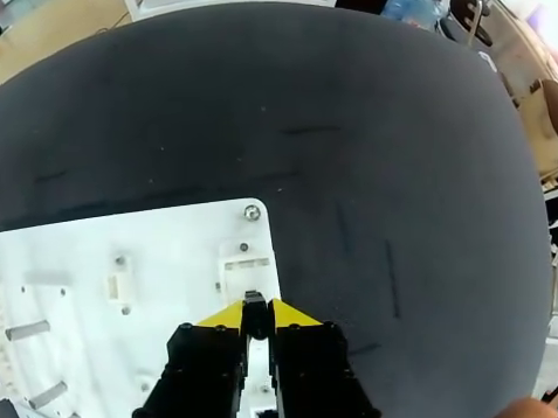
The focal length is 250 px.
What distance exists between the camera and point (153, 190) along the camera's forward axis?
144mm

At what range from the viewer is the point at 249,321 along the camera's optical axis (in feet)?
0.320

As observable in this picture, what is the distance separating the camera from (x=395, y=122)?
17.9 centimetres

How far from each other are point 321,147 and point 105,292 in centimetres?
17.2

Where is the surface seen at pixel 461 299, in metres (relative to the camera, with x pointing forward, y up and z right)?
(0.154, -0.074, 0.152)

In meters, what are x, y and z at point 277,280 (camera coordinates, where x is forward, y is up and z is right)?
(0.140, -0.042, -0.001)

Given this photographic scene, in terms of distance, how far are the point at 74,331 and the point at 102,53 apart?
252 millimetres

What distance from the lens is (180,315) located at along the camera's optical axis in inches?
4.94

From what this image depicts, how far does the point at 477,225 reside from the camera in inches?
6.72

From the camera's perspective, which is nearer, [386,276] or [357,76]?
[386,276]

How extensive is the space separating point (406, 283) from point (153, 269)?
16.5cm

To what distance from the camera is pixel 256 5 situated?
0.197 meters

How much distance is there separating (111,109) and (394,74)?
0.253m

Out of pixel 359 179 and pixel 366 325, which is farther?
pixel 359 179

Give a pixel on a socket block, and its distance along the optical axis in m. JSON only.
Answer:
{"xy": [246, 264], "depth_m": 0.133}

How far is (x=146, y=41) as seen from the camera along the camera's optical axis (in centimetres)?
17.2

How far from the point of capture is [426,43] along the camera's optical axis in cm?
22.2

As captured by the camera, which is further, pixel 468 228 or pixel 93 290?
pixel 468 228
